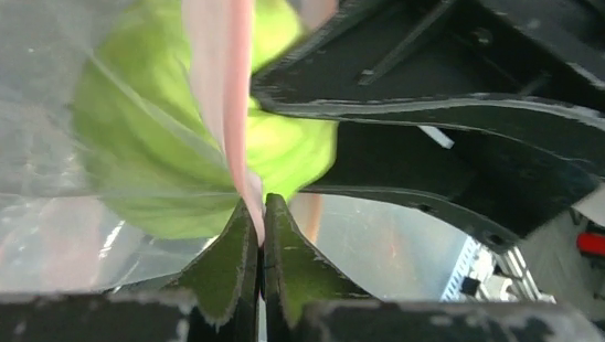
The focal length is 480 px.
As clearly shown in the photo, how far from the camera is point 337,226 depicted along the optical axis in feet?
1.844

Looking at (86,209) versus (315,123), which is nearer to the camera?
(315,123)

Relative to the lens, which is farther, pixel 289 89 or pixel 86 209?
pixel 86 209

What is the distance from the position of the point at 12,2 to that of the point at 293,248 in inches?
12.39

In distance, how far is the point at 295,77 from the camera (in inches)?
6.16

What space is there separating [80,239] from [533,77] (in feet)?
1.048

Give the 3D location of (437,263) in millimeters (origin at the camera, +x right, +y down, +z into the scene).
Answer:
(201, 137, 741)

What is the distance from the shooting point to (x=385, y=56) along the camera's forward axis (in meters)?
0.158

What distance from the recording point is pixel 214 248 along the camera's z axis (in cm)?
9.7

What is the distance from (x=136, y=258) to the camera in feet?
1.249

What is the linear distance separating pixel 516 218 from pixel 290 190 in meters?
0.095

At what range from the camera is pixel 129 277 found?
1.248 feet

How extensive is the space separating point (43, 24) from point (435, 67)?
0.939 ft

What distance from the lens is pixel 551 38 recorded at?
0.499 feet

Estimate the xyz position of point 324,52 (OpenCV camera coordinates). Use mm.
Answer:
(7, -41, 162)

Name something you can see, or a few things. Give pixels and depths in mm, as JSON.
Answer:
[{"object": "pale pink zipper strip", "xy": [225, 38], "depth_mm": 129}]

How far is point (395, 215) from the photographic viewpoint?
0.646 metres

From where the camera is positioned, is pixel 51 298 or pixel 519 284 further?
pixel 519 284
